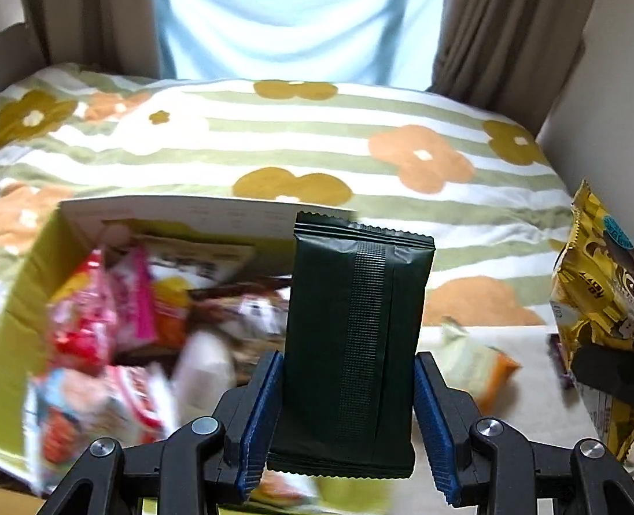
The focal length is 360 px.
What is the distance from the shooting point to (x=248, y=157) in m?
0.812

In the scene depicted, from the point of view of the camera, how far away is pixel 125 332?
283mm

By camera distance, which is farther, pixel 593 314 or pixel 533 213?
pixel 533 213

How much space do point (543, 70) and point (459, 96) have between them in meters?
0.364

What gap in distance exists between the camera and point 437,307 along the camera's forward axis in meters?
0.555

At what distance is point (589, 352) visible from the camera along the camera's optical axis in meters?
0.102

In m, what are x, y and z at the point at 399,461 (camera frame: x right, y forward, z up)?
(0.025, 0.099, -0.066)

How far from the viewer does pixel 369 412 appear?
103mm

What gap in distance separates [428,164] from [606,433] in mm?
827

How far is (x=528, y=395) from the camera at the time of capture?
325 mm

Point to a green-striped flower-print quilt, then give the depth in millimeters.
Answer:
(244, 148), 832 millimeters

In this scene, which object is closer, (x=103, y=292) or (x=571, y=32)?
(x=103, y=292)

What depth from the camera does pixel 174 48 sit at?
1101mm

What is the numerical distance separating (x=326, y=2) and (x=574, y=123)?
999mm

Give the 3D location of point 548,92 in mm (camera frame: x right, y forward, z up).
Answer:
(873, 1056, 654)

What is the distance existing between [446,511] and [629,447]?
0.205m

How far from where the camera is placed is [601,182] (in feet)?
2.896

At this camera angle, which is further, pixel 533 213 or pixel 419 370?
pixel 533 213
